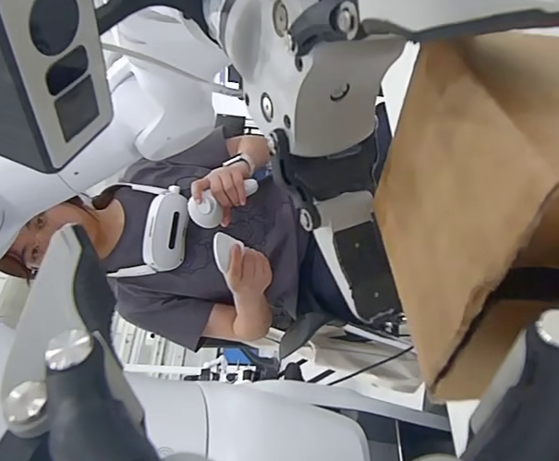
Which object, point x=227, y=303 or point x=465, y=335, has more distance to the camera? I'd go with point x=227, y=303.
Compute the depth of point x=311, y=127 in camera coordinates. Answer in centimetres. Looks like 16.2 centimetres.
Pick the farther one: point x=352, y=443 or point x=372, y=446. Probably point x=372, y=446.
How far off is point x=37, y=319 from whoever took this picture? Answer in centimetres. Depth: 9.6 centimetres.
Distance of point x=528, y=228 from the lens? Answer in centimetres. Roughly 7.9 centimetres from the viewpoint.
Can you measure point x=37, y=319 to point x=227, y=303? Answer in centimetres. Around 92.4 centimetres, point to point.
